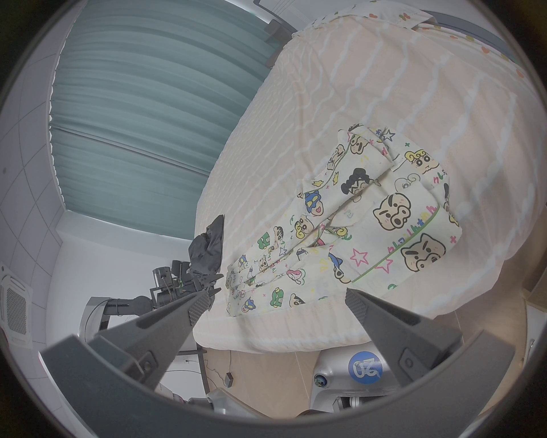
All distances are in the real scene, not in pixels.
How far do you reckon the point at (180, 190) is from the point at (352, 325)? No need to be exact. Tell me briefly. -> Looks like 2.26 metres.
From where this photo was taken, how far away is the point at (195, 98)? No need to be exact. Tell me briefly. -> That's 1.07 metres.
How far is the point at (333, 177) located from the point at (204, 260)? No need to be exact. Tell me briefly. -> I get 0.64 metres.
